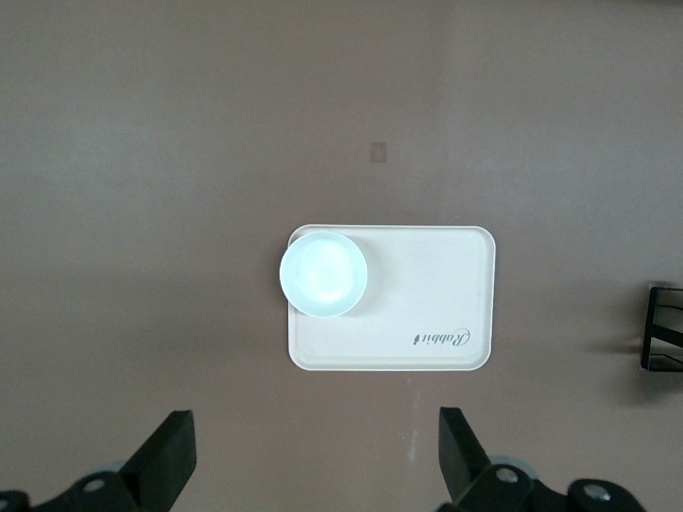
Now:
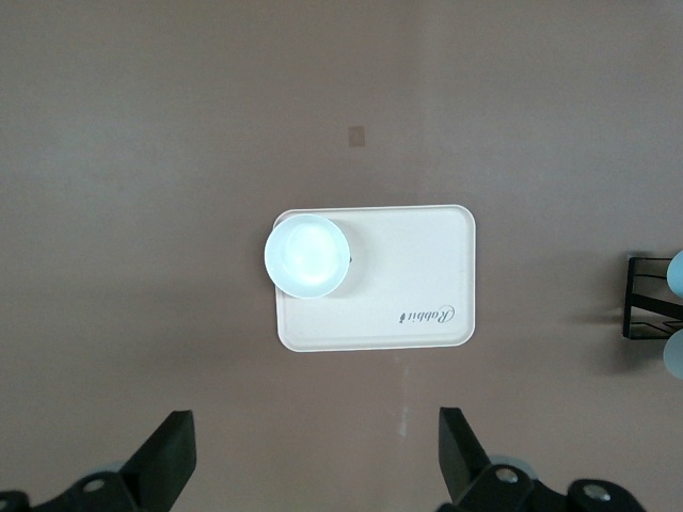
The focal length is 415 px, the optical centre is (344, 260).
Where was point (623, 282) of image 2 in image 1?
[644, 311]
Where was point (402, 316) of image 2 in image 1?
[417, 337]
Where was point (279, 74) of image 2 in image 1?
[301, 85]
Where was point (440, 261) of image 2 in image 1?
[457, 283]
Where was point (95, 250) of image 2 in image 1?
[104, 257]
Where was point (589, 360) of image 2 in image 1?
[606, 390]
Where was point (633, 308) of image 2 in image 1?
[653, 339]
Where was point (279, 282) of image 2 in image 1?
[292, 299]
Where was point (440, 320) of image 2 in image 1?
[455, 343]
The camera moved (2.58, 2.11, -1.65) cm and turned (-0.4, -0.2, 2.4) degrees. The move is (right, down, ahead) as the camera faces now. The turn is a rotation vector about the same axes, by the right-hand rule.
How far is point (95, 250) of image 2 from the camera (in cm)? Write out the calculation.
Match in image 1: (104, 257)
Lens distortion: small
Without the rotation = (104, 257) rotated by (0.4, 0.2, -2.4) degrees = (106, 264)
Disparity in y = 264 - 250 = 14 px
Pixels from centre = 264 - 260 = 4 px
Depth = (focal length * move down - pixels from centre * move ahead) / disparity = (415 * 2.11 - 4 * (-1.65)) / 14 = (875.65 - (-6.6)) / 14 = 882.25 / 14 = 63.0 cm
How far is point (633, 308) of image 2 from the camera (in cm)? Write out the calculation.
Match in image 1: (653, 339)
Lens distortion: small
Without the rotation = (653, 339) rotated by (0.4, 0.2, -2.4) degrees = (658, 323)
Disparity in x = 658 - 633 = 25 px
Pixels from centre = 658 - 344 = 314 px
Depth = (focal length * move right - pixels from centre * move ahead) / disparity = (415 * 2.58 - 314 * (-1.65)) / 25 = (1070.7 - (-518.1)) / 25 = 1588.8 / 25 = 63.6 cm
